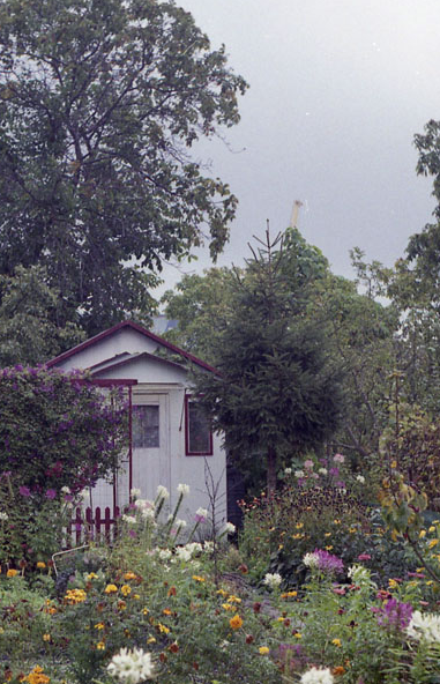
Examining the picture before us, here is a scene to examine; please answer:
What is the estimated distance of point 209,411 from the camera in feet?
45.3

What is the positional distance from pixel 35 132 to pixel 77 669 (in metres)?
20.0

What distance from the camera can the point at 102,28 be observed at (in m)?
24.5

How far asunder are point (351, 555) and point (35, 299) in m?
13.4

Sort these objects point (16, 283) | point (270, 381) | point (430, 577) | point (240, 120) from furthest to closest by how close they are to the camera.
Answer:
point (240, 120), point (16, 283), point (270, 381), point (430, 577)

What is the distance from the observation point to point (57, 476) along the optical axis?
36.5 ft

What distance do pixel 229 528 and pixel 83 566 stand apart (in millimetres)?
2066

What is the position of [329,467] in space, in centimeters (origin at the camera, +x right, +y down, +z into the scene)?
(150, 171, 1454)

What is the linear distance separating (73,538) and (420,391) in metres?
7.22

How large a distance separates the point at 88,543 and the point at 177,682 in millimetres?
4072

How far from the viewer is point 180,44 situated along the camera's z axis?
2512 centimetres

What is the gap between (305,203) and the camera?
4640 cm

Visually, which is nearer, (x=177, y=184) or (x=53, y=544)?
(x=53, y=544)

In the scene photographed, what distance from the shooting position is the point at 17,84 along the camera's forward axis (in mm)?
24217

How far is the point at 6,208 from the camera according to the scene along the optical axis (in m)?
23.6

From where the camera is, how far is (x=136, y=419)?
673 inches

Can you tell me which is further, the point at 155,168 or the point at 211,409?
the point at 155,168

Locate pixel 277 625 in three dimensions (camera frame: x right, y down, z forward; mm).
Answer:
(339, 1649, 6111)

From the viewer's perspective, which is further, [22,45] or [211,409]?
[22,45]

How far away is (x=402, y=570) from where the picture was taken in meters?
8.80

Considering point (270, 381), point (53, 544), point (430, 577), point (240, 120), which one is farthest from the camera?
point (240, 120)

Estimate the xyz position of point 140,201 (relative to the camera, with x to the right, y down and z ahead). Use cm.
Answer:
(-181, -316, 2431)

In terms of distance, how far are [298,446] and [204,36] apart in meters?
14.7
